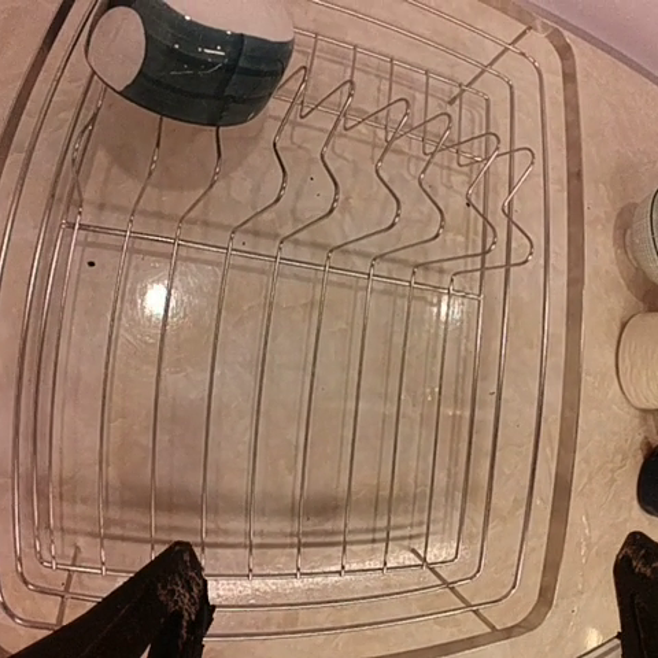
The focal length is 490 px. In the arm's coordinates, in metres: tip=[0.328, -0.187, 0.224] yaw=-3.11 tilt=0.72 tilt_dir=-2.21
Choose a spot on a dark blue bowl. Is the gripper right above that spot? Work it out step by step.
Dark blue bowl: at (196, 58)
Spot straight below the gripper: (239, 442)
Error right in the image: about -0.045 m
Error up in the image: about 0.178 m
Image right, in the arm's axes = (cos(yaw), sin(yaw)) = (cos(-3.11), sin(-3.11)) = (-1.000, -0.032)
Image up, in the arm's axes = (-sin(yaw), cos(yaw)) = (0.032, -1.000)
Move = error right * image right + error up * image up = -0.045 * (-1.000, -0.032) + 0.178 * (0.032, -1.000) = (0.051, -0.177) m
New position = tip + move = (0.328, -0.187) + (0.051, -0.177) = (0.379, -0.364) m
Distance to move = sqrt(0.051^2 + (-0.177)^2) = 0.184 m
Lined up (within 0.02 m)? 0.184 >= 0.02, so no
